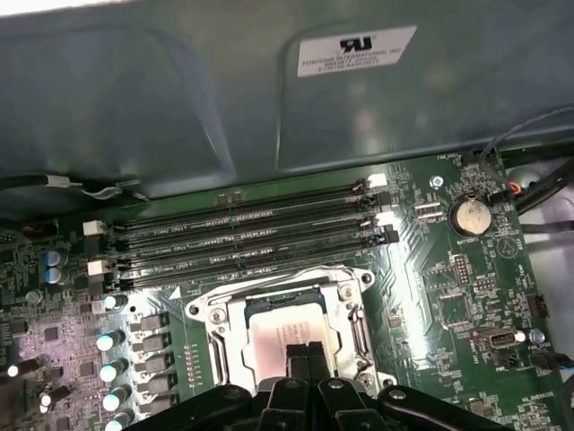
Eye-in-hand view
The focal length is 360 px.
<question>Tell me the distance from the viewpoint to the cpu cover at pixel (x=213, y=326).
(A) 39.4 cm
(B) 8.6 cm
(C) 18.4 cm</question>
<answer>C</answer>
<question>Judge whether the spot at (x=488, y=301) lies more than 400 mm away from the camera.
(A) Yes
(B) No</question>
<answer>B</answer>
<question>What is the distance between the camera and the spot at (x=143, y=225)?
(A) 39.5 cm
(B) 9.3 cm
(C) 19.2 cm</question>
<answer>C</answer>
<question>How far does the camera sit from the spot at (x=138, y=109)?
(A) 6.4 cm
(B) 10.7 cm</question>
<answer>B</answer>
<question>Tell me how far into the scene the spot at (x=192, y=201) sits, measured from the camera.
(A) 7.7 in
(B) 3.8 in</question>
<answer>A</answer>
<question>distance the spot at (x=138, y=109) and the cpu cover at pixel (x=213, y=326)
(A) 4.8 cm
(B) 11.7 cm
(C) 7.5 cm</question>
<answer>B</answer>
